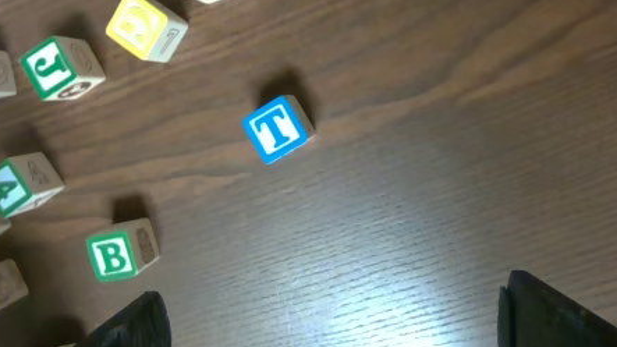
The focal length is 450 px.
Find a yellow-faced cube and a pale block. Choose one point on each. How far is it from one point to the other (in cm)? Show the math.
Yellow-faced cube: at (146, 28), depth ≈ 26.4 cm
Pale block: at (22, 183), depth ≈ 28.9 cm
Offset across the image ≈ 12.9 cm
Depth offset = 28.9 - 26.4 = 2.5 cm
Total distance = √(offset across the image² + depth offset²) = √(12.9² + 2.5²) = 13.1 cm
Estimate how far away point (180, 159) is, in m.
0.304
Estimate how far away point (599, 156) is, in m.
0.268
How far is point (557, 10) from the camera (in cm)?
26.0
